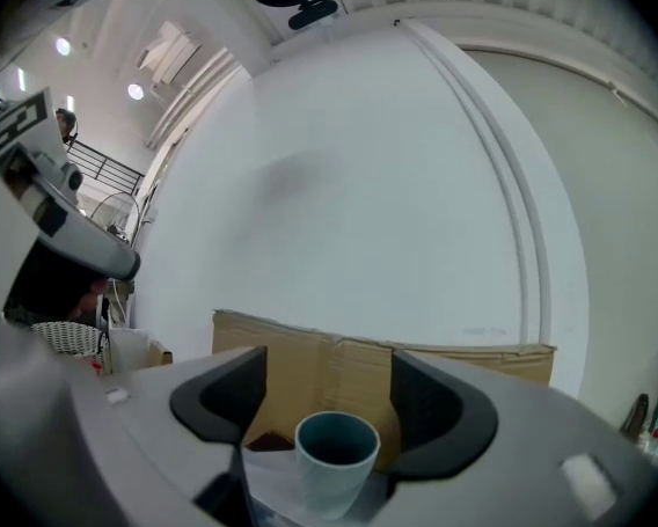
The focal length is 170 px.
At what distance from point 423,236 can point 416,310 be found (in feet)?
0.39

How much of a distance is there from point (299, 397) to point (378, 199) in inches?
14.21

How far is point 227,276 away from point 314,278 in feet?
0.86

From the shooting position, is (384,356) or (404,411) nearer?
(404,411)

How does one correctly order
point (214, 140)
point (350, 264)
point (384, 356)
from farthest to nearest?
point (214, 140) → point (350, 264) → point (384, 356)

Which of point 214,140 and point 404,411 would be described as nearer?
point 404,411

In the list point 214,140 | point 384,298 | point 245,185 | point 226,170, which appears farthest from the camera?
point 214,140

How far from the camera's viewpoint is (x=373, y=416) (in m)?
0.18

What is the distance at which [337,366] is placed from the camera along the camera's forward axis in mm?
219

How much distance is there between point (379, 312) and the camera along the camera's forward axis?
10.19 inches

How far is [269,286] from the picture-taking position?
0.36 meters

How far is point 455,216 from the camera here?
0.804 feet

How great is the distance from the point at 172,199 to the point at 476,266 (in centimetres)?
146.8

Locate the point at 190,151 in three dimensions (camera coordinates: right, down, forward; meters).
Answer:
(-1.111, -0.911, 1.043)

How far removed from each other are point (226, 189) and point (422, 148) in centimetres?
61.4

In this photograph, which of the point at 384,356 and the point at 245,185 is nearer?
the point at 384,356

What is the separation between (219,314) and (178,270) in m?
0.43

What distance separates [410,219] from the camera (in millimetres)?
275

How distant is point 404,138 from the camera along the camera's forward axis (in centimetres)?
31.9

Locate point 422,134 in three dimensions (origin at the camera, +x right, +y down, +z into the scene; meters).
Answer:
(0.202, -0.279, 0.304)

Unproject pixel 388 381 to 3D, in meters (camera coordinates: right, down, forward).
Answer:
(0.075, 0.147, 0.188)

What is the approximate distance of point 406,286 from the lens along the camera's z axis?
0.25m

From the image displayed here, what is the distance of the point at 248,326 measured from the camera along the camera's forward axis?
0.30 metres
